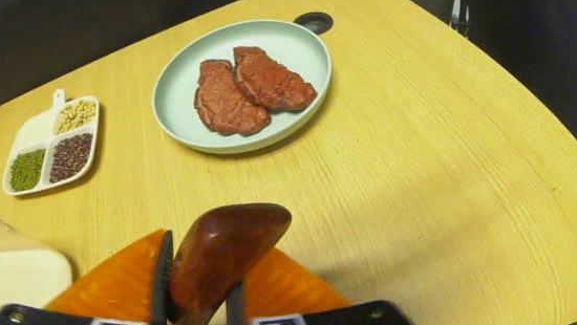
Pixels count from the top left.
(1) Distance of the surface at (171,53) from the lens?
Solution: 0.426 m
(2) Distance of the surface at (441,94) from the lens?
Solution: 0.301 m
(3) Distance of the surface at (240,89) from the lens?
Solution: 0.336 m
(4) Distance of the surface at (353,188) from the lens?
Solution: 0.275 m
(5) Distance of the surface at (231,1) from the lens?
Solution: 0.491 m
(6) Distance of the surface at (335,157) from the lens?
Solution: 0.293 m
